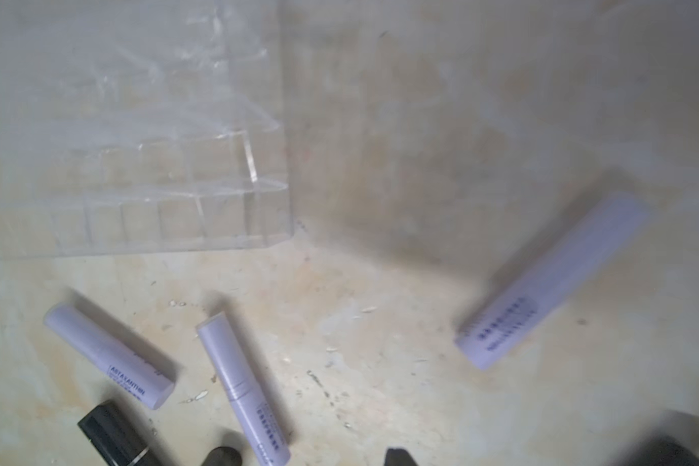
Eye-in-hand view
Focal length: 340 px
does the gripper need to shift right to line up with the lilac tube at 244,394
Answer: No
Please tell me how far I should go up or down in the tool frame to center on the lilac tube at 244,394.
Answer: Move the gripper 0.046 meters down.
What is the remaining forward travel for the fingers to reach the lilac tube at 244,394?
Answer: 0.066 meters more.
